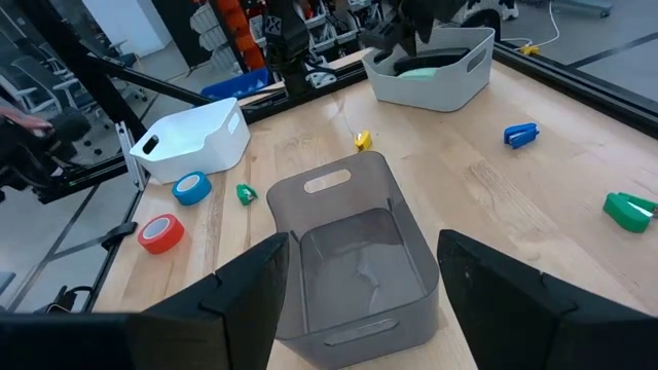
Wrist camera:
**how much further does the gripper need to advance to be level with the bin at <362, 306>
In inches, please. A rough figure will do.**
7 inches in the pointing direction.

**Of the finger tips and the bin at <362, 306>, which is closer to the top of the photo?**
The finger tips are closer to the top edge than the bin at <362, 306>.

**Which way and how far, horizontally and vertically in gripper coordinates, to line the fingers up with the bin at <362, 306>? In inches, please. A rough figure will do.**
You'd move 1 inch to the right and 7 inches down.

